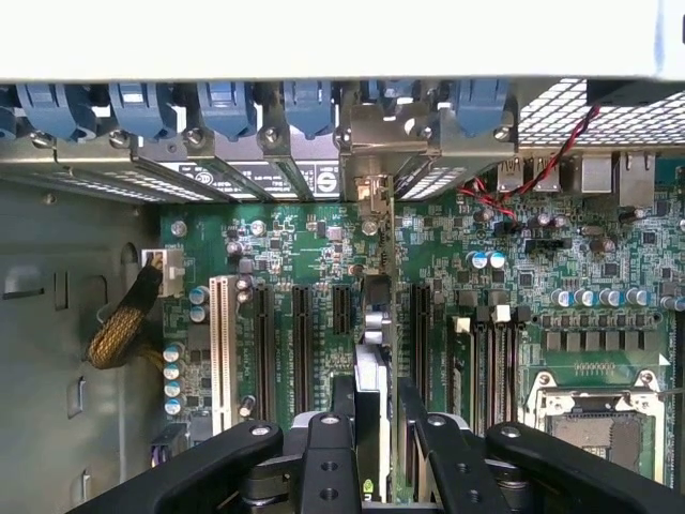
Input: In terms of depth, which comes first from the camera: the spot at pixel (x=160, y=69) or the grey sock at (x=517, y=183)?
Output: grey sock not visible
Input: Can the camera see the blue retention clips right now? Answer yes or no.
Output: yes
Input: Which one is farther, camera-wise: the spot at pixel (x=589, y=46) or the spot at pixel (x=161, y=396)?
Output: spot at pixel (x=161, y=396)
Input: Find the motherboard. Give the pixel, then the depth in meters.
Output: (x=599, y=277), 0.223 metres
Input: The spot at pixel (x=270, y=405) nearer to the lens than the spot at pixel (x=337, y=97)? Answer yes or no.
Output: no
